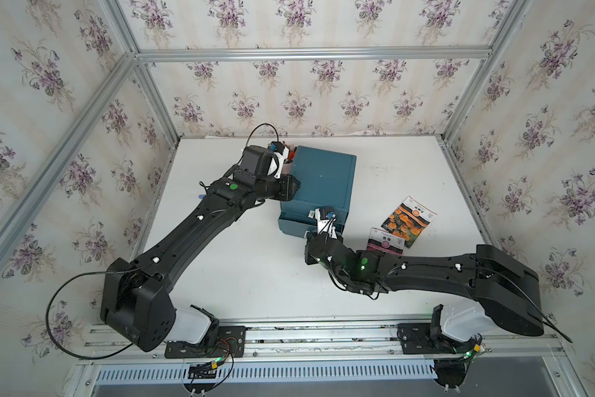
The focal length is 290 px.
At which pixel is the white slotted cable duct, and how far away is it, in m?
(416, 368), 0.714 m
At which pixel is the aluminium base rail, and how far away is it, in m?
(305, 338), 0.764 m
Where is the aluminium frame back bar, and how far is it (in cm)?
(256, 52), 96.9 cm
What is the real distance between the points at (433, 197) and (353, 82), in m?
0.520
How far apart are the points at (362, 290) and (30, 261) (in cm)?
69.8
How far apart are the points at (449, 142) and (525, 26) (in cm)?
51.9
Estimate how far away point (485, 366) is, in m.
0.717
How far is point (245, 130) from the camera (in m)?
1.236
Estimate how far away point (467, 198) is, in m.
1.063
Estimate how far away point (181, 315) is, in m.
0.522
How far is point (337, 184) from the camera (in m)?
0.801
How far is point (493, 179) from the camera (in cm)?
101.2
